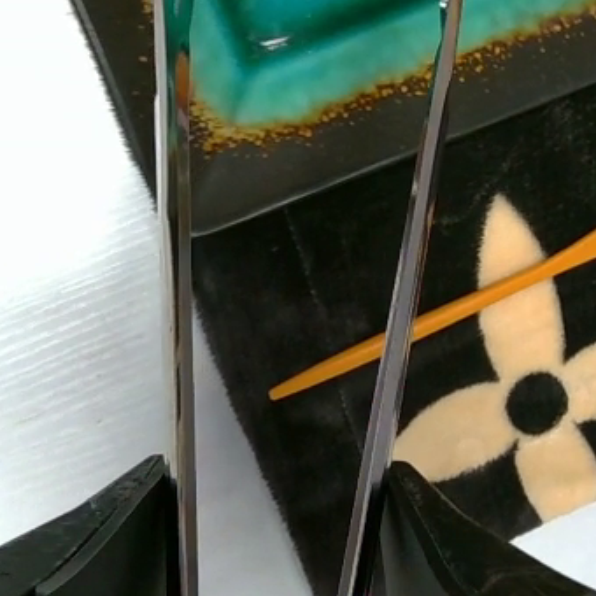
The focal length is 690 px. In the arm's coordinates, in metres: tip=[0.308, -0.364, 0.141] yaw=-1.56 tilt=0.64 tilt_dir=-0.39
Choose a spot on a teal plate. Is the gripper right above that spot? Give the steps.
Teal plate: at (309, 56)
Where the gripper would land: (204, 350)
Gap right in the image ≈ 0.036 m
Gap up in the image ≈ 0.100 m
Image right, in the arm's axes = (cos(yaw), sin(yaw)) = (cos(-1.56), sin(-1.56)) = (0.011, -1.000)
Image up, in the arm's axes = (-sin(yaw), cos(yaw)) = (1.000, 0.011)
Move = gap right · image right + gap up · image up = 0.036 · (0.011, -1.000) + 0.100 · (1.000, 0.011) = (0.100, -0.035) m
Goal = tip + move = (0.308, -0.364) + (0.100, -0.035) = (0.408, -0.399) m
Distance to move = √(0.100² + (-0.035)²) = 0.106 m
Lined up (within 0.02 m)? 0.106 ≥ 0.02, so no
